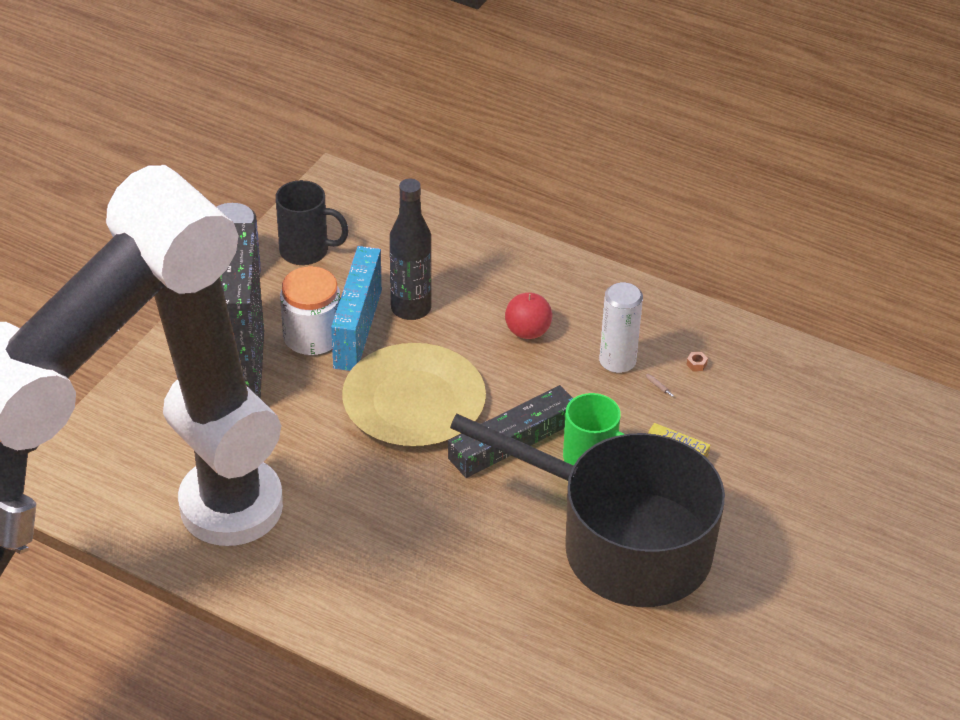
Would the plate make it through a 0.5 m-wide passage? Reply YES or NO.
YES
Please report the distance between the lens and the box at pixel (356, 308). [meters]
around 2.75 m
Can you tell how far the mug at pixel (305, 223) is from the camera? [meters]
around 2.88 m
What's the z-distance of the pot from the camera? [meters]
around 2.60 m
